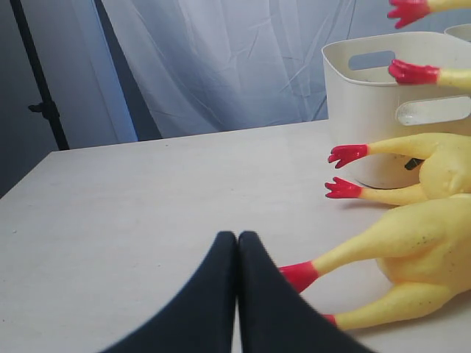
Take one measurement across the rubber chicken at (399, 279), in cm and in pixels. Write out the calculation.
Physical size ≈ 8.2 cm
Opposite edges: (372, 226), (419, 316)
Apparent size = √((419 − 372)² + (316 − 226)²) = 102 px
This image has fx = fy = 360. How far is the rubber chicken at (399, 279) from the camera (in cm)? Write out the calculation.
Distance from the camera = focal length × physical size / apparent size = 360 × 8.2 / 102 = 28.9 cm
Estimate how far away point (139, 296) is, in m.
0.366
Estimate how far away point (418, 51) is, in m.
0.577
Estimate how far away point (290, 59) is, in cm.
78.4
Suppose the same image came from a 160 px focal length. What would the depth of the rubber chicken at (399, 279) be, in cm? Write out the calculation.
Distance from the camera = focal length × physical size / apparent size = 160 × 8.2 / 102 = 12.9 cm
